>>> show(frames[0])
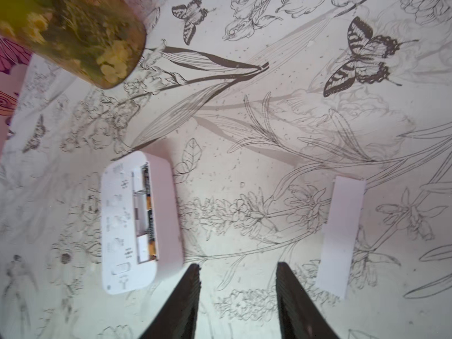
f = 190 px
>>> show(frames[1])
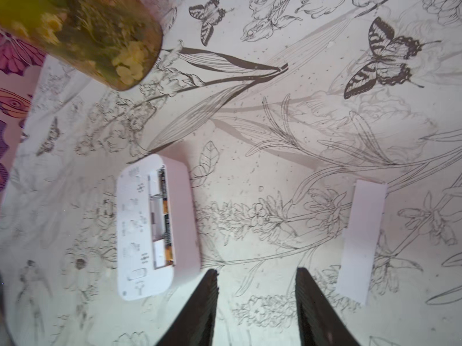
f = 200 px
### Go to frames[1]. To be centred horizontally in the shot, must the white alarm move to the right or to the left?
right

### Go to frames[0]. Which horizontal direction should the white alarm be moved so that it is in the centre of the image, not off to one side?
right

